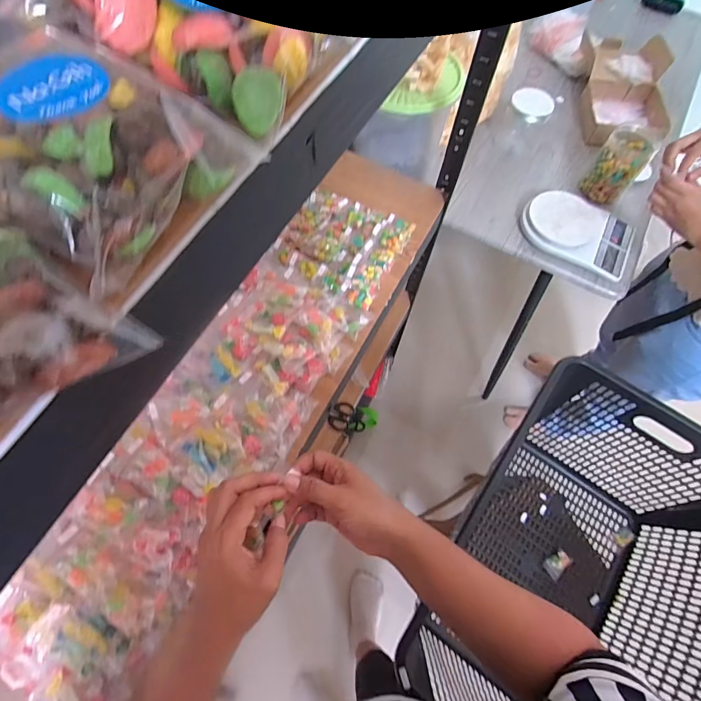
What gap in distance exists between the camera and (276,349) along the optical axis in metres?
0.551

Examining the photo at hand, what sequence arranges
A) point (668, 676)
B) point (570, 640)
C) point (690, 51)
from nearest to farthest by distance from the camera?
point (570, 640) → point (668, 676) → point (690, 51)

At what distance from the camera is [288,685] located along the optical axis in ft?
3.418

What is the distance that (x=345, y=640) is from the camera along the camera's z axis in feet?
3.582

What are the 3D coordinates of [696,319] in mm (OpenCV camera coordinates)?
(591, -53, 686)

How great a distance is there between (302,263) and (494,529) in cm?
66.0

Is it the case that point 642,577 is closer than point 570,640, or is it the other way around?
point 570,640

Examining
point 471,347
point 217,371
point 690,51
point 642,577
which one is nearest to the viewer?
point 217,371

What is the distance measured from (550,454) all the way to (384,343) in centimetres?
43.5

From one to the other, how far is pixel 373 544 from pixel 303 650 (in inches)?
37.80

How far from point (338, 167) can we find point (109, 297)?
73.7 cm

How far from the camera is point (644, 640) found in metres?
0.672

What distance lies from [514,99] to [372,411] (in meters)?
0.884

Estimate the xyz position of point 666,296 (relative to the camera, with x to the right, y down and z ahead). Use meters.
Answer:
(0.583, -0.100, 0.742)

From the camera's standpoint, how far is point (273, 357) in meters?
0.550

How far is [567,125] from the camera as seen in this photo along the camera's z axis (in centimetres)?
90.7

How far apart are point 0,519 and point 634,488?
95.5cm

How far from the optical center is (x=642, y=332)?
78.3 centimetres

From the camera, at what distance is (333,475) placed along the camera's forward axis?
1.319ft

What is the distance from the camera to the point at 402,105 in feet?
2.268

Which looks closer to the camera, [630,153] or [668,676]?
[668,676]

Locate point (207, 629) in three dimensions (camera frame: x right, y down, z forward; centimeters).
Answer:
(-11.4, 22.2, 31.9)

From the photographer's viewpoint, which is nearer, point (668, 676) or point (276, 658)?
point (668, 676)
